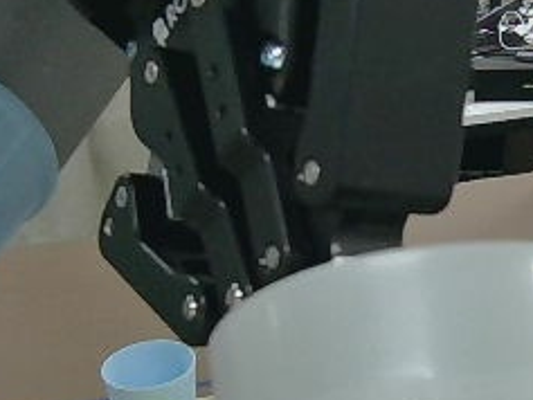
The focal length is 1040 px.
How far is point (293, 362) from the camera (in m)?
0.156
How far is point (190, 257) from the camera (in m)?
0.260
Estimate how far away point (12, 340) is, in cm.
107.7
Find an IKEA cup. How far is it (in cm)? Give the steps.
Pixel: (147, 371)
Endpoints: (109, 393), (194, 393)
Size in the image = 194 - 109 = 85 px
Physical size ≈ 6.8 cm
Distance from the camera = focal length * physical size / size in the image = 1040 * 6.8 / 85 = 83.2 cm
